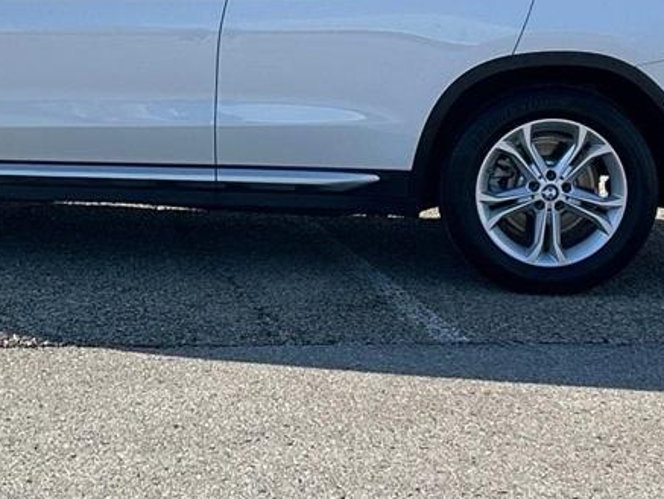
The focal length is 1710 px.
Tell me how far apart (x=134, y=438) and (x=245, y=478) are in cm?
42

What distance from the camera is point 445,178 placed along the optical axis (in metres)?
6.45

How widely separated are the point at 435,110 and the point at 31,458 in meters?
2.36

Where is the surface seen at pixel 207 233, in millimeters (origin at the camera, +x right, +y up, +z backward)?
(-532, 68, -7309)

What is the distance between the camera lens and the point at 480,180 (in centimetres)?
644

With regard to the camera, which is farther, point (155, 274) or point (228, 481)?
point (155, 274)

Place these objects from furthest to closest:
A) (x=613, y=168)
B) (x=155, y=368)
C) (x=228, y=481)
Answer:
(x=613, y=168)
(x=155, y=368)
(x=228, y=481)

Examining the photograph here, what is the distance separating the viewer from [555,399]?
541 cm

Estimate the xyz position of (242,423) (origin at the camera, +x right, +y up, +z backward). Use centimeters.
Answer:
(-26, -51, -502)

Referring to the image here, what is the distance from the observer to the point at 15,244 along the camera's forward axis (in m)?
6.93

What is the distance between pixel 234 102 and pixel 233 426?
5.54 feet

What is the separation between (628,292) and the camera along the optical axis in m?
6.73

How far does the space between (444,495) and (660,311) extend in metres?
2.16

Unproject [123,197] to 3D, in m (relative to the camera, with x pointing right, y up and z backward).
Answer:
(-0.77, 0.19, -6.34)

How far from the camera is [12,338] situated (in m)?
5.70

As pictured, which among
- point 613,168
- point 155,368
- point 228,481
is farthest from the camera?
point 613,168

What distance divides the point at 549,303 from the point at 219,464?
84.7 inches

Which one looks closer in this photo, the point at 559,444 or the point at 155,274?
the point at 559,444

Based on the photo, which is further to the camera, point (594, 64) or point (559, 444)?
point (594, 64)

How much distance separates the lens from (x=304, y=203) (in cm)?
641

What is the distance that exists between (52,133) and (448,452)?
2.19m

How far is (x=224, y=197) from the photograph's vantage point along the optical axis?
6.36 meters

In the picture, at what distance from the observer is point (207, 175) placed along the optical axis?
635 cm
